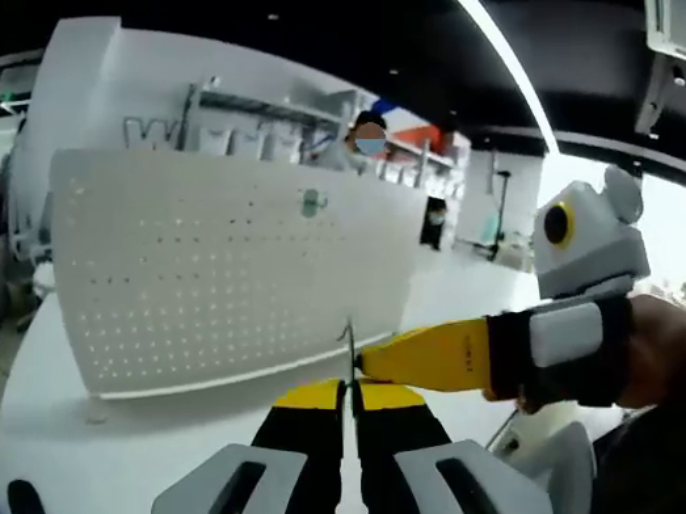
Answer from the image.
Operator: The surface at (235, 369) and the surface at (408, 449): which one is nearer to the camera?
A: the surface at (408, 449)
B: the surface at (235, 369)
Robot: A: the surface at (408, 449)
Operator: From this vantage point, how far off is the surface at (130, 268)?
A: 29 cm
B: 44 cm
C: 68 cm
D: 106 cm
Robot: A: 29 cm
Operator: How much distance separates the camera from the surface at (348, 268)?
A: 54 cm
B: 26 cm
C: 110 cm
Robot: A: 54 cm
Operator: How far off is the surface at (120, 196) from whoever took this picture?
A: 6 cm
B: 52 cm
C: 13 cm
D: 26 cm
Robot: D: 26 cm
Operator: the depth at the surface at (352, 430)?
A: 37 cm
B: 22 cm
C: 62 cm
D: 13 cm
Robot: A: 37 cm
